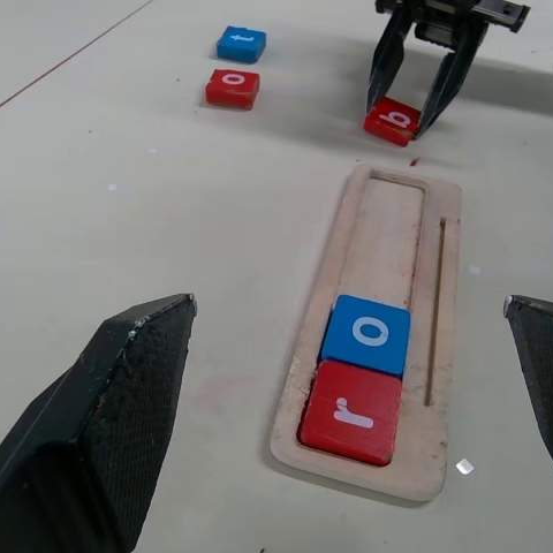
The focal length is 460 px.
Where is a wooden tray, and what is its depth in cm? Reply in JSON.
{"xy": [391, 254], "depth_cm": 21.9}
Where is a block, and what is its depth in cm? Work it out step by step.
Position in the image: (349, 421)
Edges: (309, 401), (395, 424)
Size in pixels = √((395 - 309)² + (424 - 401)²) = 89 px
Actual size ≈ 3.0 cm
Depth = focal length · actual size / size in pixels = 460 · 3.0 / 89 = 15.5 cm
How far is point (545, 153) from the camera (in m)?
0.288
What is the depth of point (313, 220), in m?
0.231
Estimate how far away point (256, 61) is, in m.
0.336
